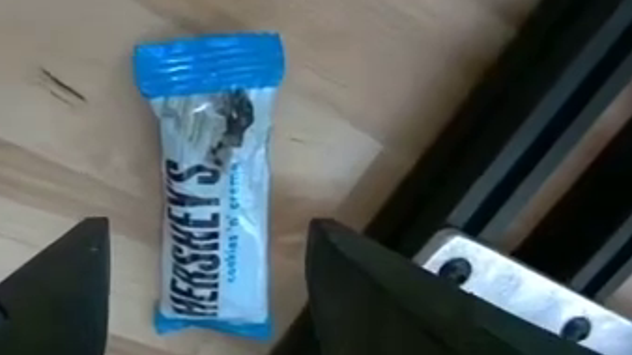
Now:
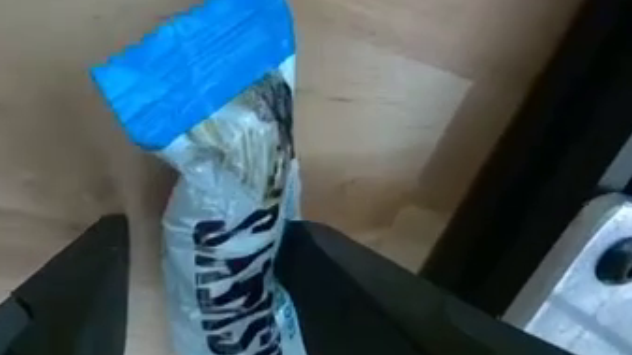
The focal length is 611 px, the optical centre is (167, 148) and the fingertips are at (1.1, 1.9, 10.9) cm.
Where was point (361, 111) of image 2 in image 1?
[311, 150]
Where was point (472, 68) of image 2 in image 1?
[384, 137]
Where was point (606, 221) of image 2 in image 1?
[445, 244]
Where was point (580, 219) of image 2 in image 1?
[432, 241]
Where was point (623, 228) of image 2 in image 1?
[456, 251]
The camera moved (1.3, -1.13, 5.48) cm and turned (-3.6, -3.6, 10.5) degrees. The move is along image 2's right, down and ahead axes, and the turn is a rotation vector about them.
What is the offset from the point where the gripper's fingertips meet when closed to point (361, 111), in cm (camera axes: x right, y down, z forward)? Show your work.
Same point in image 1: (311, 150)
Lens distortion: small
With the camera's turn undone = (311, 150) rotated by (3.6, 3.6, -10.5) degrees = (347, 81)
Shift in y = 81 - 111 = -30 px
Pixels from centre = 81 - 148 = -67 px
Depth = (focal length * move down - pixels from centre * move ahead) / shift = (611 * (-1.13) - (-67) * 5.48) / (-30) = (-690.43 - (-367.16)) / (-30) = -323.27 / (-30) = 10.8 cm
Right of the camera = (x - centre x) * depth / focal length = (361 - 167) * 10.8 / 611 = 3.4 cm
Down from the camera = (y - centre y) * depth / focal length = (111 - 148) * 10.8 / 611 = -0.7 cm
Offset = (right, down, depth) - fingertips = (3.4, -0.7, 10.8) - (1.1, 1.9, 10.9) = (2.3, -2.6, -0.1) cm
Between the fingers? no
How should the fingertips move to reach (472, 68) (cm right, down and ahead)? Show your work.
Same point in image 1: (384, 137)
Lens distortion: small
With the camera's turn undone = (384, 137) rotated by (3.6, 3.6, -10.5) degrees = (420, 54)
Shift in x = 420 - 472 = -52 px
Pixels from centre = 420 - 167 = 253 px
Depth = (focal length * move right - pixels from centre * move ahead) / shift = (611 * 1.3 - 253 * 5.48) / (-52) = (794.3 - 1386.44) / (-52) = -592.14 / (-52) = 11.4 cm
Right of the camera = (x - centre x) * depth / focal length = (472 - 167) * 11.4 / 611 = 5.7 cm
Down from the camera = (y - centre y) * depth / focal length = (68 - 148) * 11.4 / 611 = -1.5 cm
Offset = (right, down, depth) - fingertips = (5.7, -1.5, 11.4) - (1.1, 1.9, 10.9) = (4.6, -3.4, 0.5) cm
Between the fingers? no
